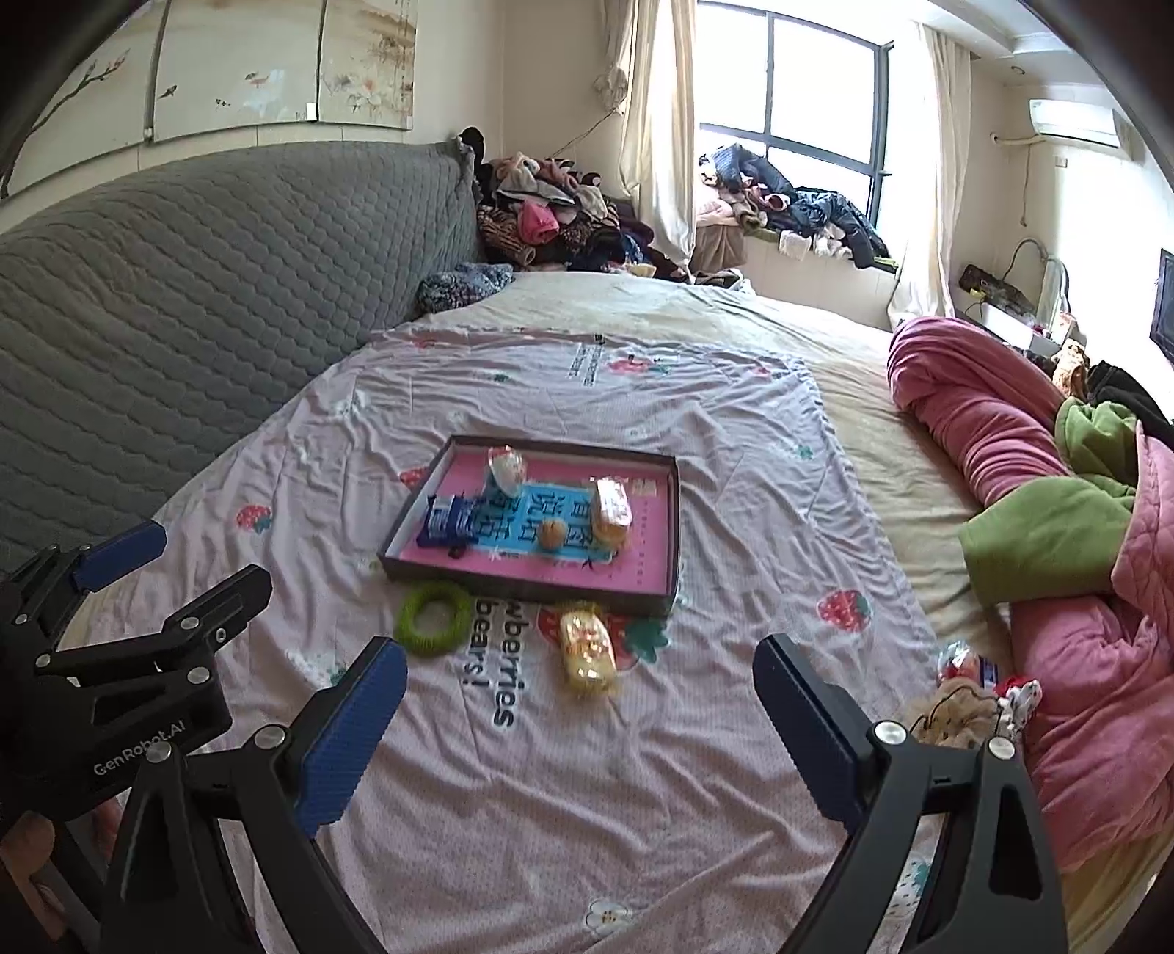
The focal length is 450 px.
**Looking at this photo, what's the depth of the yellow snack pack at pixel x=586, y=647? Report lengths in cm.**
36.6 centimeters

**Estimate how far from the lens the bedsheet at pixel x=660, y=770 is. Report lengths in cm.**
29.8 centimeters

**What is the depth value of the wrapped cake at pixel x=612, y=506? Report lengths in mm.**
500 millimeters

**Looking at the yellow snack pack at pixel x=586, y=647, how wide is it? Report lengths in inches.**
1.7 inches

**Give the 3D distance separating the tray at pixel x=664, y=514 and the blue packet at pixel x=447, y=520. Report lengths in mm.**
251 millimeters

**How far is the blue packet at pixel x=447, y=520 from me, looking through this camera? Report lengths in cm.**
48.6 centimeters

